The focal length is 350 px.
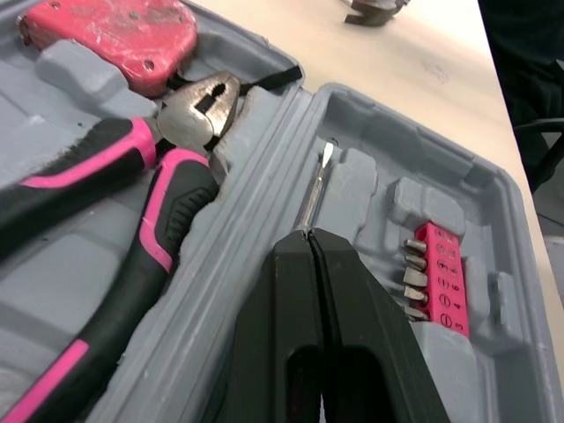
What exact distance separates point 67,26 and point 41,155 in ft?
0.223

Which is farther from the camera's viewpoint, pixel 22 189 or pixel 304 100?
pixel 304 100

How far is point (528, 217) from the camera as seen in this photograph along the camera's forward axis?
0.200m

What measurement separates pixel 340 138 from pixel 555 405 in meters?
0.136

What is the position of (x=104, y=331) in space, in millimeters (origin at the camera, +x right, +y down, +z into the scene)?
(-44, 30, 87)

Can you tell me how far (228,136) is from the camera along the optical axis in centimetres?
14.1

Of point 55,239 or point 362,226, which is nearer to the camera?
point 55,239

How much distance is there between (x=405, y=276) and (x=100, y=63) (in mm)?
148

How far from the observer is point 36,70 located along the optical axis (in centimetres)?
13.6

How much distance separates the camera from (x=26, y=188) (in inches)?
3.90

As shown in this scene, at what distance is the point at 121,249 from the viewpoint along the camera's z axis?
108mm

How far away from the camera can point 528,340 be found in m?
0.129

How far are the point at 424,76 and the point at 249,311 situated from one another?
0.834 feet

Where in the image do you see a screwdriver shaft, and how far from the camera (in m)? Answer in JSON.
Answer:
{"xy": [312, 189], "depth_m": 0.141}

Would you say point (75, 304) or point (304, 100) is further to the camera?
point (304, 100)

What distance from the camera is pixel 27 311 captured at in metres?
0.094

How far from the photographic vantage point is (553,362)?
0.403 feet

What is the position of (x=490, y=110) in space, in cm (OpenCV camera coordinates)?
(16.1, -7.7, 26.1)
